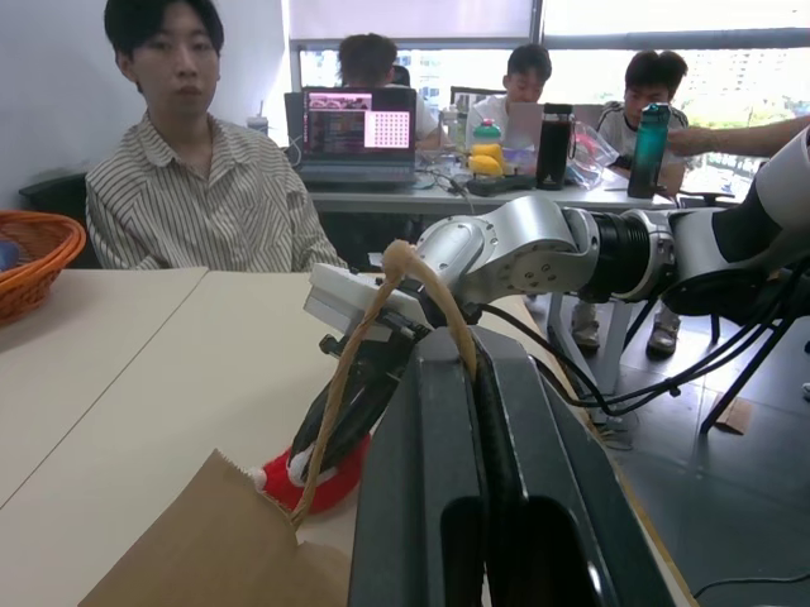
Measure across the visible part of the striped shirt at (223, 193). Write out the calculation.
Physical size: about 41.2 cm
Edge pixels: (87, 191), (307, 195)
Size in pixels = sqrt((307 - 87)^2 + (195 - 191)^2) = 220 px
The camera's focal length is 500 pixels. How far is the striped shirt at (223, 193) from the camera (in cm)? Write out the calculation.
Distance from the camera = focal length * physical size / size in pixels = 500 * 41.2 / 220 = 93.6 cm
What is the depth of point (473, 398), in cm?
7.2
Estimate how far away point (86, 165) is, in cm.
94.4
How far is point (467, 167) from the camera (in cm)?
148.8
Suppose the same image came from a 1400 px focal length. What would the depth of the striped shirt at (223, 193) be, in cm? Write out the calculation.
Distance from the camera = focal length * physical size / size in pixels = 1400 * 41.2 / 220 = 262.2 cm
